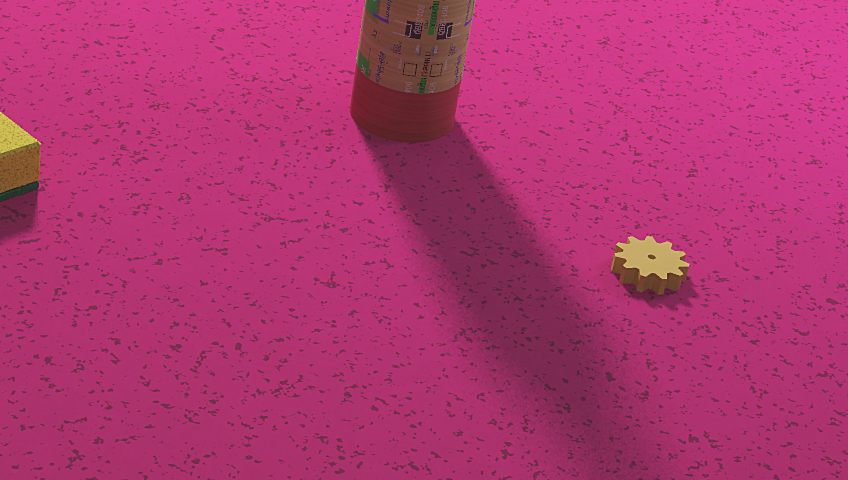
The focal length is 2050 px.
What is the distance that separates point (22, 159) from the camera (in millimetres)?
1305

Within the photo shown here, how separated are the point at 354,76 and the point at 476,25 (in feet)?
0.61

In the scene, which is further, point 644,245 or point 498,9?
point 498,9

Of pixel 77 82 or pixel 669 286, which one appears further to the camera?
pixel 77 82

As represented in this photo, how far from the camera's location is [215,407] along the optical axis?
1168 millimetres

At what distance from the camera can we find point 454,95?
144.9 centimetres

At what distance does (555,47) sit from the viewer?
1.60 meters

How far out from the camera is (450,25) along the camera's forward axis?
1.40 m

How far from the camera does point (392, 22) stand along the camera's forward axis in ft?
4.59

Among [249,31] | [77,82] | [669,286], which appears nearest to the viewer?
[669,286]

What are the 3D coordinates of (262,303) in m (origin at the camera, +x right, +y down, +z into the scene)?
(-0.099, 0.039, 1.260)

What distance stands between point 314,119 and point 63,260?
0.26 m

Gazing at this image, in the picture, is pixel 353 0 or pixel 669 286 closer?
pixel 669 286

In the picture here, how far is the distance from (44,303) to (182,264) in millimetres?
96

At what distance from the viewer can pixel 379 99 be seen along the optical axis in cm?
143.4

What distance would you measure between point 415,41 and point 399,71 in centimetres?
2.6

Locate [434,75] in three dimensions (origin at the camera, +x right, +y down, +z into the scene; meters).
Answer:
(0.007, -0.114, 1.421)

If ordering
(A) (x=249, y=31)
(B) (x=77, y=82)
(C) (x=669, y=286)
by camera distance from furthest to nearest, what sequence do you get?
(A) (x=249, y=31)
(B) (x=77, y=82)
(C) (x=669, y=286)

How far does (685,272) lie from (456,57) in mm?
226

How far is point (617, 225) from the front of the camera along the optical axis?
139.5cm

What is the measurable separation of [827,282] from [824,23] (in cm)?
40.0

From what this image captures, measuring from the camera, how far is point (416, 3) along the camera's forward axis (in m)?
1.39

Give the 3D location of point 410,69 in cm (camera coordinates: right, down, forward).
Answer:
(-0.9, -11.8, 141.5)
